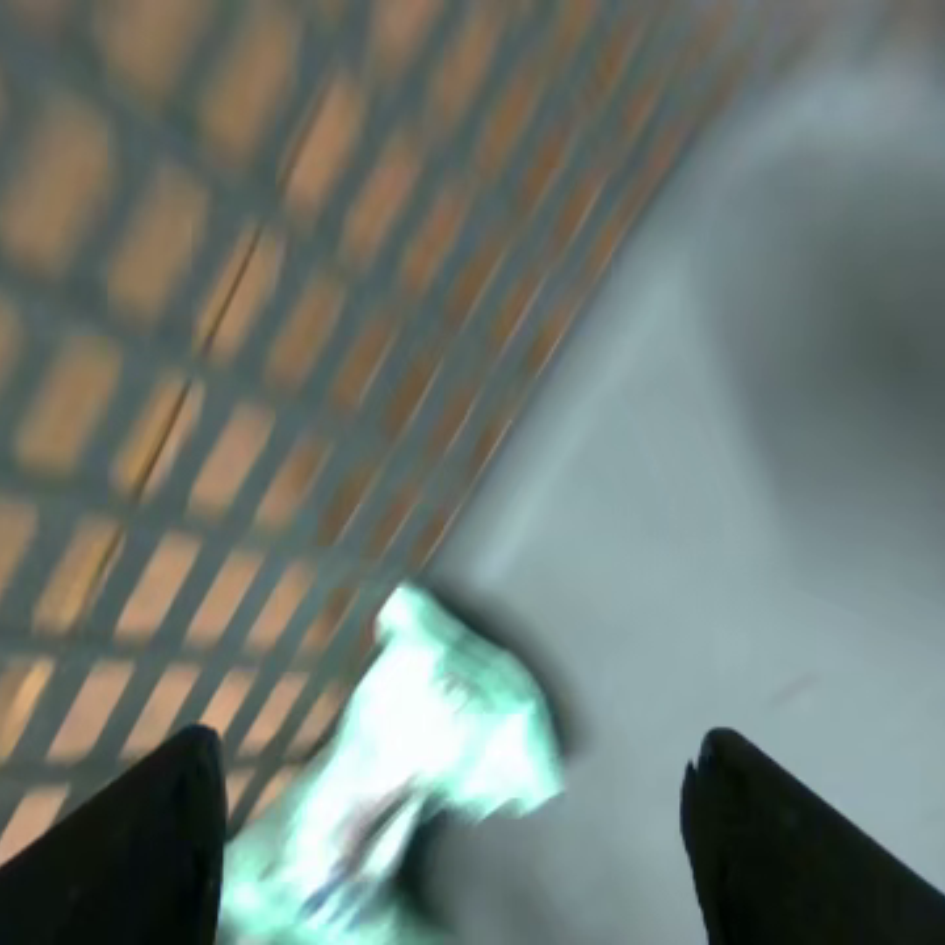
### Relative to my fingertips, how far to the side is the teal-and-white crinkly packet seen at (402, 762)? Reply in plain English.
The arm's lateral step to align the jaws with the teal-and-white crinkly packet seen at (402, 762) is 1.4 centimeters left.

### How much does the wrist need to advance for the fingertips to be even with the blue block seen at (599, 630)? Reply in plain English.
The camera can't see the blue block from here.

